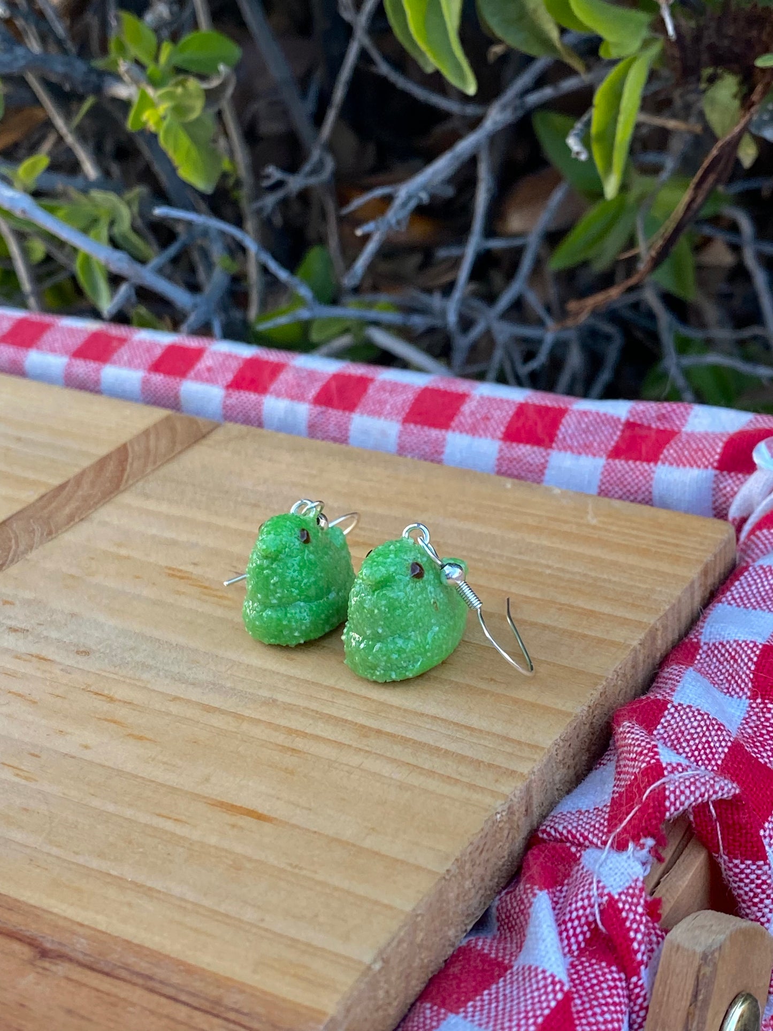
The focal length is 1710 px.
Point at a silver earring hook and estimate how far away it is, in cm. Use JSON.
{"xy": [469, 595], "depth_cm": 24.5}
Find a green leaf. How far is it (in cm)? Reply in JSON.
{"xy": [618, 117], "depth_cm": 30.9}
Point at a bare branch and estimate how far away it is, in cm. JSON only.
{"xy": [465, 151], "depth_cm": 36.1}
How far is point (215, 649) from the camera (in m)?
0.252
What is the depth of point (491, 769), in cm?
22.8
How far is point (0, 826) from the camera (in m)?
0.222
